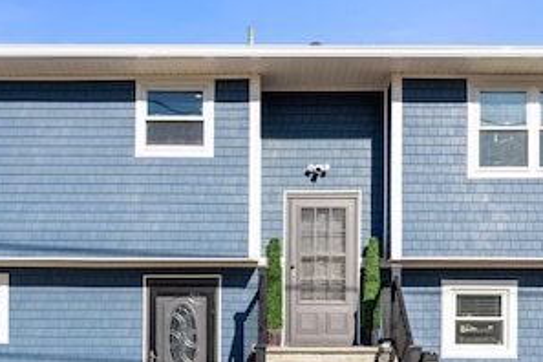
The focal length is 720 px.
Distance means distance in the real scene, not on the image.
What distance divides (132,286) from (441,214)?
15.2 feet

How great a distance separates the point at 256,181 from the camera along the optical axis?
1042 centimetres

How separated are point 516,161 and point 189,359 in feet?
18.3

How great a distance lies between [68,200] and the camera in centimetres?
1044

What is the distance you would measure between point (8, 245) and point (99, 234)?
1.32m

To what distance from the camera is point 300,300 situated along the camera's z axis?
1093 centimetres

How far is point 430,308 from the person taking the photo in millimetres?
10591

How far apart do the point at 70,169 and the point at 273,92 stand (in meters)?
3.26

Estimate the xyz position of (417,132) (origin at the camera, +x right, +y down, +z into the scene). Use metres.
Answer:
(2.11, -0.69, 10.52)

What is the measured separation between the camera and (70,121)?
1059 cm

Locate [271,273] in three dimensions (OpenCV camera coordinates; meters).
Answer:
(0.00, 1.33, 10.31)

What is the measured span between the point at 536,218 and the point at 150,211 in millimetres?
5517

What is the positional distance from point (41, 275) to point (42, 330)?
81 cm

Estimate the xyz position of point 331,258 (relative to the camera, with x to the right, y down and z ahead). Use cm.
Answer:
(92, 120, 1100)

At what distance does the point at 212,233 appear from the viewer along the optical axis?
10.3m

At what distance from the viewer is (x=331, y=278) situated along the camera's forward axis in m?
11.0

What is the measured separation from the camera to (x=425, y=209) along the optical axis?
34.0ft

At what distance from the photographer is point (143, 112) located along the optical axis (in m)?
10.6
